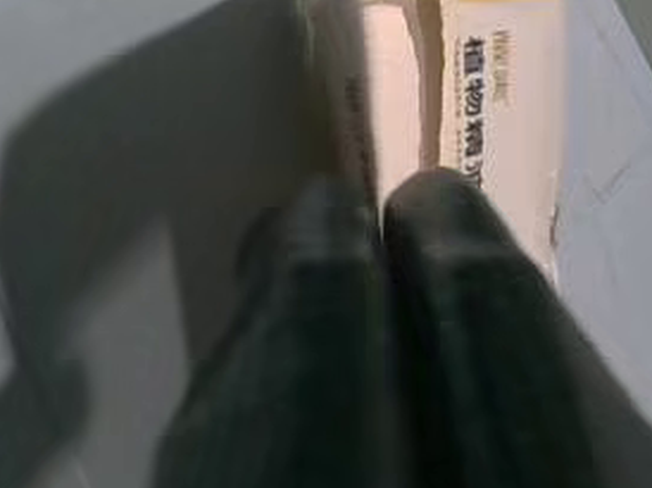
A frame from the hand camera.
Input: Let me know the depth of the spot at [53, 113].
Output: 110 millimetres.
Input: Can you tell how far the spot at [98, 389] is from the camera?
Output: 112 millimetres.
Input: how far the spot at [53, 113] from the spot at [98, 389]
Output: 32 millimetres.
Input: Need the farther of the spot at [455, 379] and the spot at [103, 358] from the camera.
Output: The spot at [103, 358].
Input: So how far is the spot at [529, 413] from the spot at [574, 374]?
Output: 6 millimetres.
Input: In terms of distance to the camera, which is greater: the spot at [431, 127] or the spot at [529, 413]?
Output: The spot at [431, 127].
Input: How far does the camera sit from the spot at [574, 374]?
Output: 70 millimetres.
